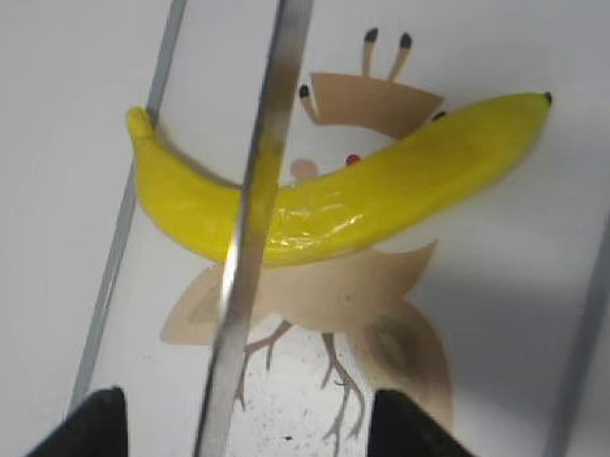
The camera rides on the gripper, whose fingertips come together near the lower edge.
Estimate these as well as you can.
(1) What's the planar correction from the current tool axis to the banana, in millimetres? Roughly is fine.
Solution: right: 38 / up: 1
(2) Tell me which way, left or right, the TCP should go for the blade at <292, 20>.
Solution: right
(3) Along the gripper's pointing direction, would the banana lie beyond a 100 millimetres advance? Yes or no?
Solution: yes
(4) Camera-to-blade at <292, 20> range, in millimetres? Roughly is fine. Digits only.
Solution: 302
(5) My hand camera: how far up or down to the blade at <292, 20> from my aim, in millimetres? Roughly is fine.
Solution: up: 76
